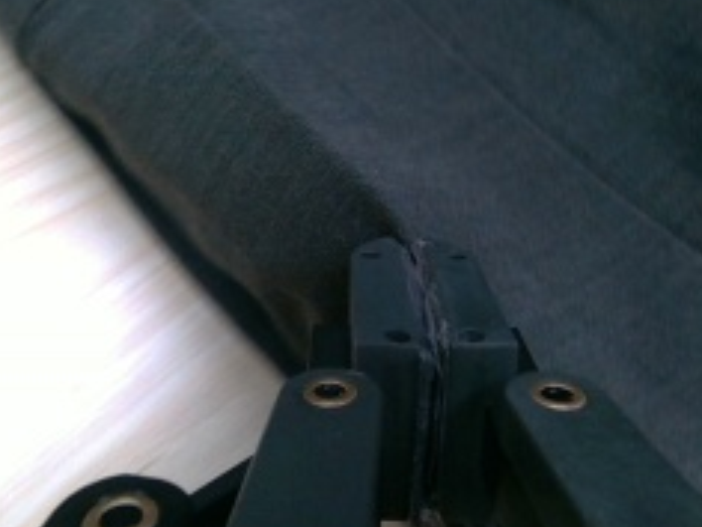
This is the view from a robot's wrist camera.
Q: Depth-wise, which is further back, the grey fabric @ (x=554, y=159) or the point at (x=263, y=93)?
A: grey fabric @ (x=554, y=159)
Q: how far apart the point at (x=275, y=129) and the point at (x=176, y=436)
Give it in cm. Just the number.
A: 7.8
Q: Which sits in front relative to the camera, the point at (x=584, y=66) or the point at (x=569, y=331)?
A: point at (x=569, y=331)
